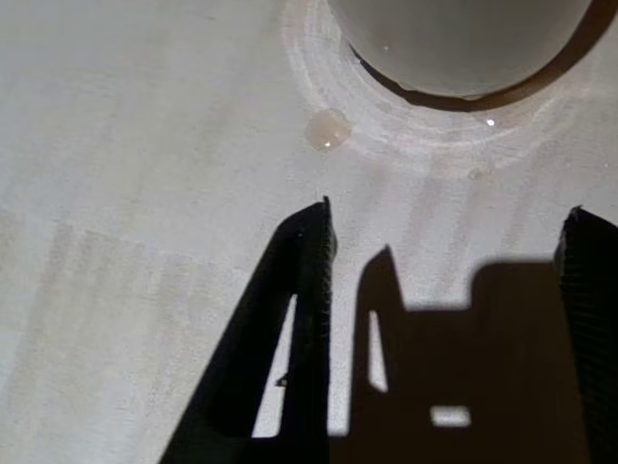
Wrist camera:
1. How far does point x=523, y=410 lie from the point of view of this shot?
17cm
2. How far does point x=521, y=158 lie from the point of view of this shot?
19cm
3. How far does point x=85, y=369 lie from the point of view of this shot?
20cm
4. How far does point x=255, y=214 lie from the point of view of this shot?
20cm
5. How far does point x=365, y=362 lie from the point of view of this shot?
19cm
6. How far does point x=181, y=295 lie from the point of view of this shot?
20cm
